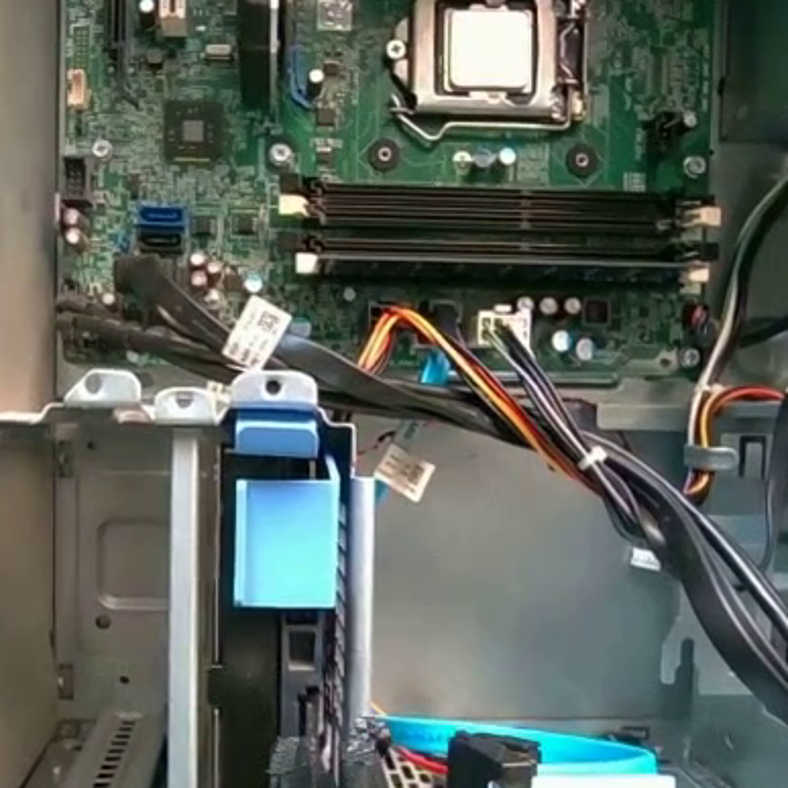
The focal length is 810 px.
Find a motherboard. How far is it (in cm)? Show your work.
Location: (465, 141)
Endpoints: (62, 171), (709, 171)
Apparent span = 709 − 62 = 647 px
Actual span ≈ 24.0 cm
Distance from the camera = focal length × actual span / apparent span = 810 × 24.0 / 647 = 30.0 cm
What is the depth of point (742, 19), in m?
0.298
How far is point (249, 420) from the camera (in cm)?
16.2
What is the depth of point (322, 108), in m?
0.294
